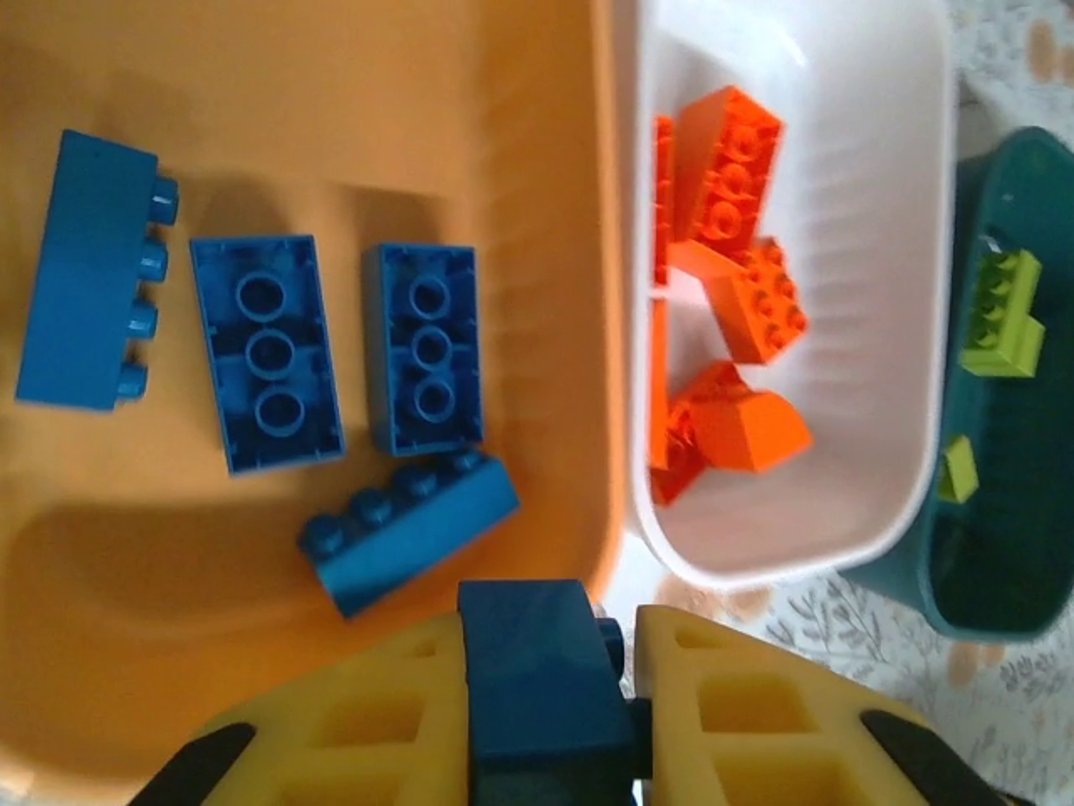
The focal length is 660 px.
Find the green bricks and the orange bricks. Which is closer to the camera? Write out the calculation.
Green bricks: at (999, 313), depth ≈ 36.2 cm
Orange bricks: at (737, 160), depth ≈ 25.1 cm
Depths: 25.1 < 36.2
Closer: orange bricks
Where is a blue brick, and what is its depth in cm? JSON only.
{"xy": [529, 664], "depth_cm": 8.1}
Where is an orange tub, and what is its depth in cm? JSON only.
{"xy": [418, 135], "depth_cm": 21.8}
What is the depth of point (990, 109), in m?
0.401
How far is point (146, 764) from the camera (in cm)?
14.1
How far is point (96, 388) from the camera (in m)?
0.153
